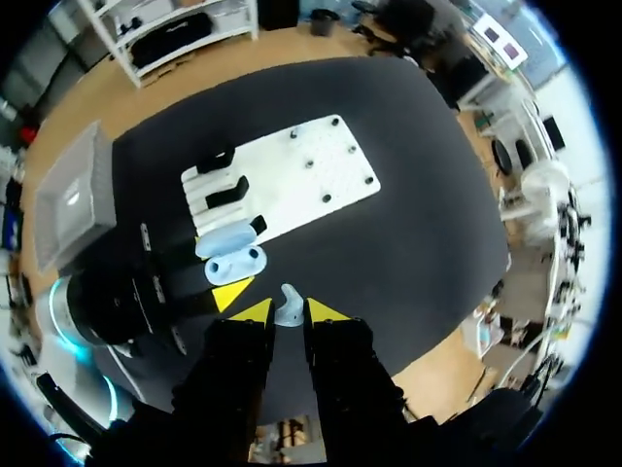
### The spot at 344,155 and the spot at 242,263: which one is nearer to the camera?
spot at 242,263

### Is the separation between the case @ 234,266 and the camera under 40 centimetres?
Yes.

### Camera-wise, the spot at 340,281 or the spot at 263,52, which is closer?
spot at 340,281

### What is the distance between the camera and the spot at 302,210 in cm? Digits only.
30.3

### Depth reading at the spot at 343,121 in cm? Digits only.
33.5

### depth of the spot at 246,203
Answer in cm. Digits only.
29.7

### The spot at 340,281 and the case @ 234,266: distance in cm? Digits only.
19.2

